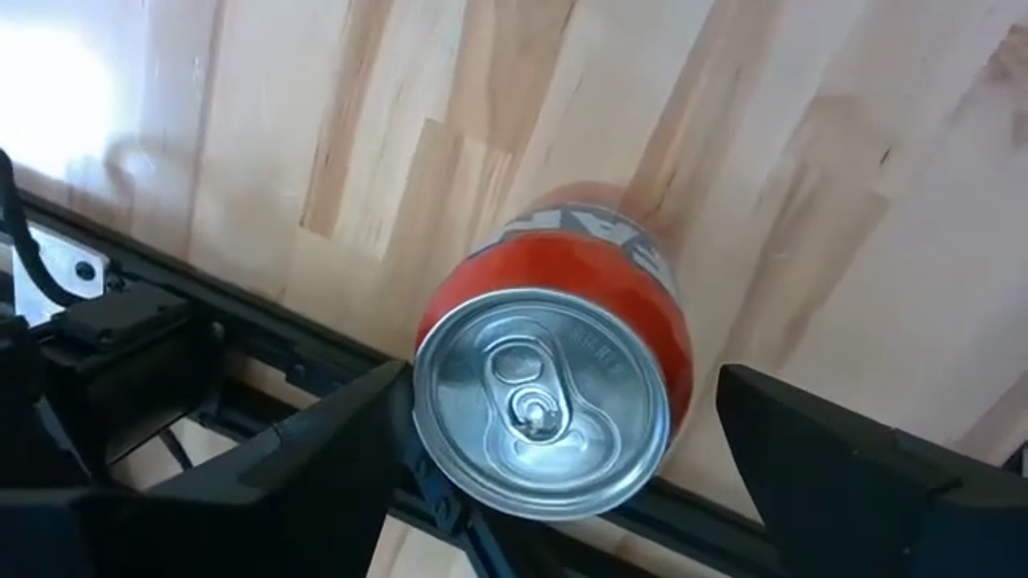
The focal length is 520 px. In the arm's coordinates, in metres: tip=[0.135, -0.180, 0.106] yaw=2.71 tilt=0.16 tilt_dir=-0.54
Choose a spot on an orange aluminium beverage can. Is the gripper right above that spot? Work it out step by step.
Orange aluminium beverage can: pixel (553, 394)
Going straight down, the gripper lands at: (566, 384)
Error right in the picture ≈ -0.002 m
Error up in the picture ≈ -0.001 m
Picture right, in the arm's axes = (cos(yaw), sin(yaw)) = (cos(2.71), sin(2.71)) = (-0.908, 0.418)
Picture up, in the arm's axes = (-sin(yaw), cos(yaw)) = (-0.418, -0.908)
Move = error right × picture right + error up × picture up = -0.002 × (-0.908, 0.418) + (-0.001) × (-0.418, -0.908) = (0.002, 0.000) m
Goal = tip + move = (0.135, -0.180) + (0.002, 0.000) = (0.137, -0.180) m
Distance to move = √(0.002² + 0.000²) = 0.002 m
Lined up (within 0.02 m)? 0.002 < 0.02, so yes
